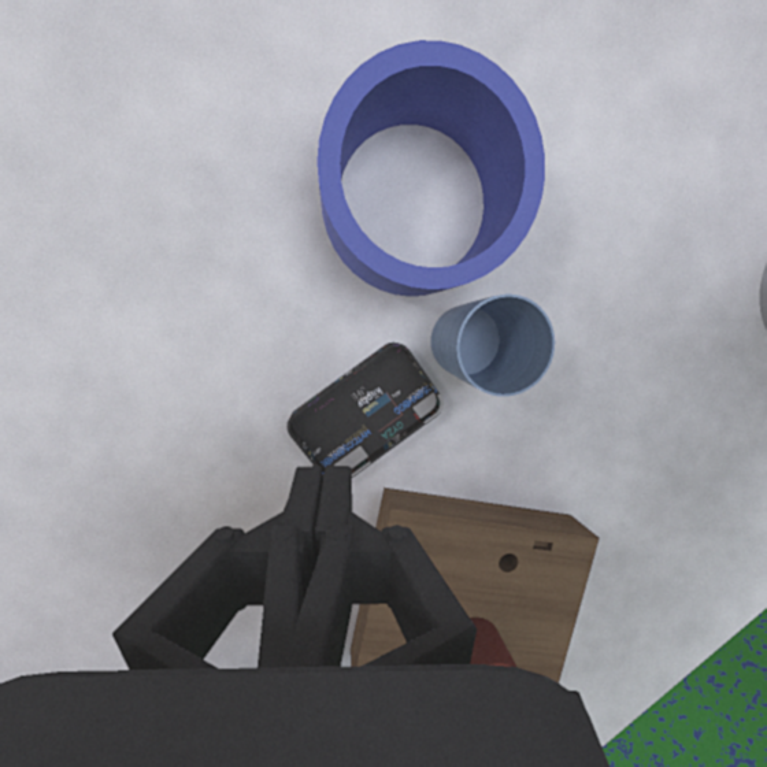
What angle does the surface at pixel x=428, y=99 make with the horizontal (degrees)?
90 degrees
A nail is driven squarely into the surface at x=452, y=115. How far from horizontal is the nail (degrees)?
0 degrees
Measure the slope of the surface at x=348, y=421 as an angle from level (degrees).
0 degrees
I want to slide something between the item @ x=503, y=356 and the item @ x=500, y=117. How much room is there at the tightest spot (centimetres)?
0.9 centimeters
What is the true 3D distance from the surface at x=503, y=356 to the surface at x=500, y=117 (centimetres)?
10.8 centimeters
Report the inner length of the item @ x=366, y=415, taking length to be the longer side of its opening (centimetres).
7.3 centimeters
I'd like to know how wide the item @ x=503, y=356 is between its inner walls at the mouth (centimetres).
4.1 centimeters
